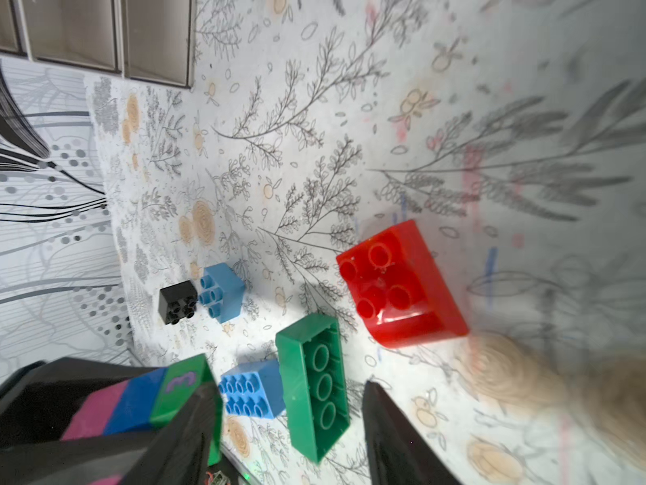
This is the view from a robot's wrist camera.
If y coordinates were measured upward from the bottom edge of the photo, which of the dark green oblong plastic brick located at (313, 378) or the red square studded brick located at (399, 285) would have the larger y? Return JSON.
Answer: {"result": "the red square studded brick"}
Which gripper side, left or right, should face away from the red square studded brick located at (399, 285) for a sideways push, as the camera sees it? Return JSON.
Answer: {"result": "left"}
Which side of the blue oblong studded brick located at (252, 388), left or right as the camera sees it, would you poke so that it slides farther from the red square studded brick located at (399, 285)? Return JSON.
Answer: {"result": "right"}
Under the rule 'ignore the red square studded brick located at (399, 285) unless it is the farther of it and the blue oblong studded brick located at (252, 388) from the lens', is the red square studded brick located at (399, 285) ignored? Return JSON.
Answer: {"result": "yes"}
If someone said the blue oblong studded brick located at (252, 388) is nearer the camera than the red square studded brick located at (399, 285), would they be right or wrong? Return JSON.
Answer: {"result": "wrong"}
